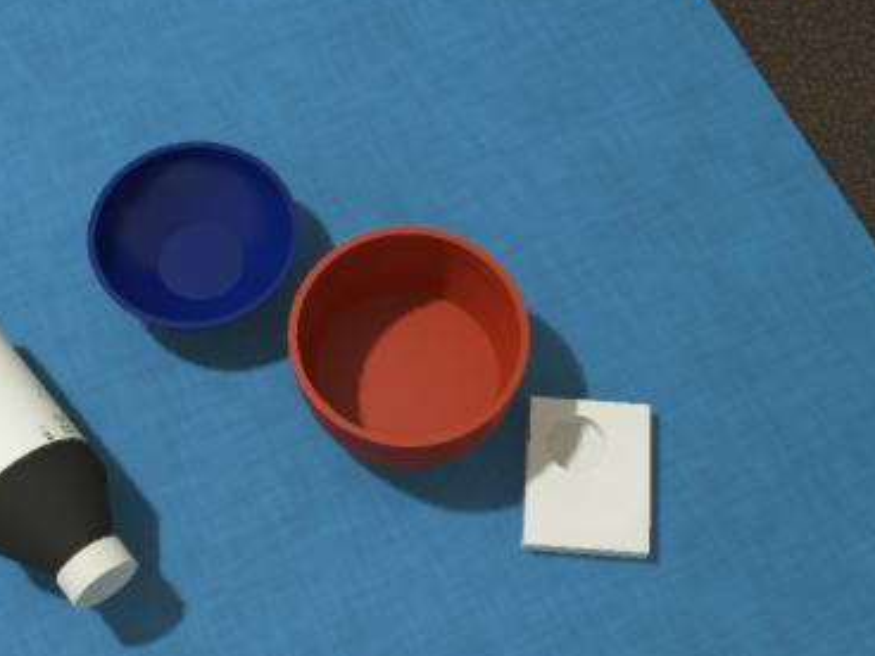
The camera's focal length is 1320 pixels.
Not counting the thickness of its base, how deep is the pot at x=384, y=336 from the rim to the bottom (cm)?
4.6 cm

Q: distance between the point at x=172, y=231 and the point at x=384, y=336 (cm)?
11.3 cm

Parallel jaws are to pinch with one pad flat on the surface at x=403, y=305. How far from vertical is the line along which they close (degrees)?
1 deg

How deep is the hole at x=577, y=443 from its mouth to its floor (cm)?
0.8 cm

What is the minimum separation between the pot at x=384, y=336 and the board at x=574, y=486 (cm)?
1.0 cm

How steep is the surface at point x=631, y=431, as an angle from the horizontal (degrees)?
0 deg

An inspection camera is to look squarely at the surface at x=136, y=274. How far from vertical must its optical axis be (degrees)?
40 deg

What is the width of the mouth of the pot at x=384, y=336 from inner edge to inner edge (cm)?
9.4 cm

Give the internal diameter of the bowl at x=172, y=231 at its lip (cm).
8.8 cm

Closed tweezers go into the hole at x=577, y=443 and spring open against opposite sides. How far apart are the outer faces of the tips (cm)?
2.7 cm

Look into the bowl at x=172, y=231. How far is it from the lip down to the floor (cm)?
2.8 cm

